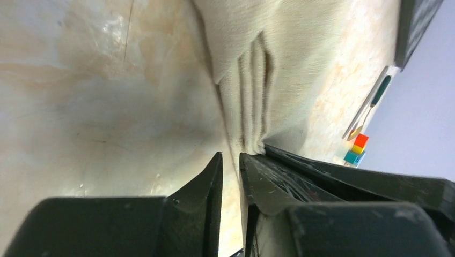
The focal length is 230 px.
Query: how far ahead along the gripper direction is the beige napkin located at x=273, y=37
Round it. Tell me briefly.
Result: Approximately 0.05 m.
Query: Is the beige napkin located at x=273, y=37 to the gripper's left or to its right? Tell me briefly.
Result: Hmm, right.
